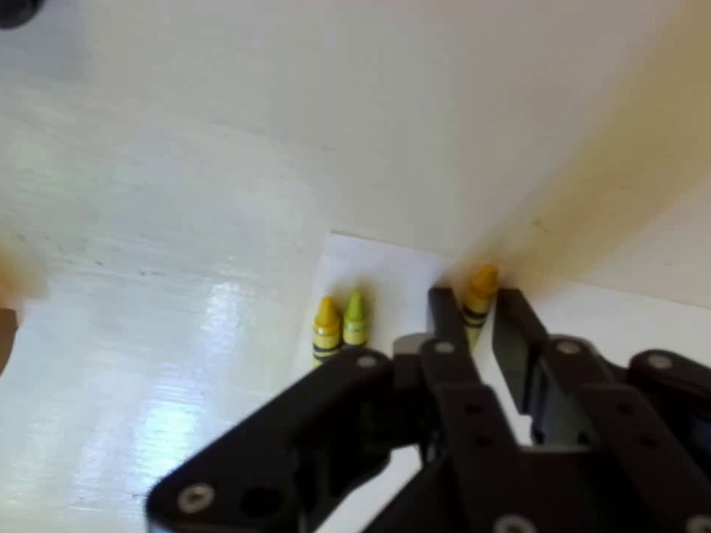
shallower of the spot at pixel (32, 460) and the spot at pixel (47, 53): The spot at pixel (47, 53).
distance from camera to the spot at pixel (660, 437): 0.09 m.
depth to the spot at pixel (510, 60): 0.13 m.
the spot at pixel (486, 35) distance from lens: 0.12 m.
